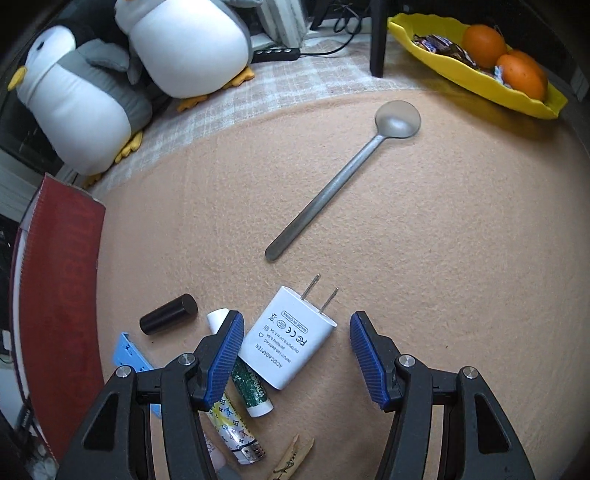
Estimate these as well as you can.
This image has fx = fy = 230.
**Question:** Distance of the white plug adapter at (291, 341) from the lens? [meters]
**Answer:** 0.108

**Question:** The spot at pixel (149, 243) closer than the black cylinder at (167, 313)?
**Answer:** no

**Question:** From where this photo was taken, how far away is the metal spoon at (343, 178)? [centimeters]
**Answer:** 14.3

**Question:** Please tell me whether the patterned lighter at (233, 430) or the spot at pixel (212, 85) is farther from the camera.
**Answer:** spot at pixel (212, 85)

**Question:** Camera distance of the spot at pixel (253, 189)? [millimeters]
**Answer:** 161

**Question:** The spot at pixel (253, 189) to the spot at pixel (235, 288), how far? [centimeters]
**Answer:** 7.3

